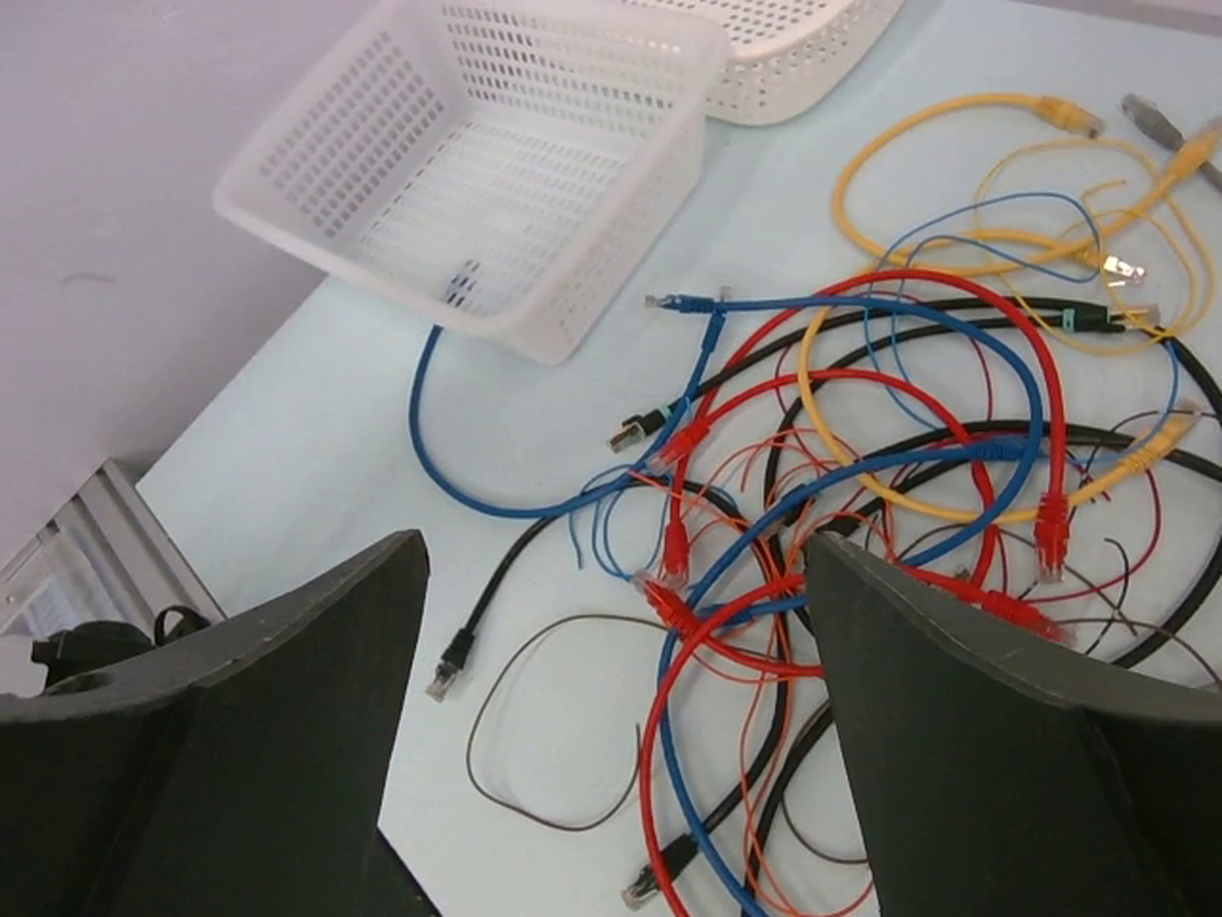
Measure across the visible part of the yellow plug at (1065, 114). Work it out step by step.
Real size ~ 4.5 cm
Edge pixels: (1037, 101), (1102, 133)
Apparent size = sqrt((1102 - 1037)**2 + (133 - 101)**2) = 72 px
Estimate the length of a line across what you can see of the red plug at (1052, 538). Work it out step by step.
Real size ~ 4.2 cm
Edge pixels: (1052, 493), (1052, 581)
Apparent size = 581 - 493 = 88 px
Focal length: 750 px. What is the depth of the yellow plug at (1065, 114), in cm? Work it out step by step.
Distance = focal length * real size / apparent size = 750 * 4.5 / 72 = 46.9 cm
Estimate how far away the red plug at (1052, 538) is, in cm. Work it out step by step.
Distance = focal length * real size / apparent size = 750 * 4.2 / 88 = 35.8 cm
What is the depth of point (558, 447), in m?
0.498
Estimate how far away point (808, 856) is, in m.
0.352
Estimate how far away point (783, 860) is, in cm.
35.5
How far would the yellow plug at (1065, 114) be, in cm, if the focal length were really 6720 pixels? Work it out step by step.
Distance = focal length * real size / apparent size = 6720 * 4.5 / 72 = 420.0 cm
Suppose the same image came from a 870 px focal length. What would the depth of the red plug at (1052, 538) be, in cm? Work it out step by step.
Distance = focal length * real size / apparent size = 870 * 4.2 / 88 = 41.5 cm
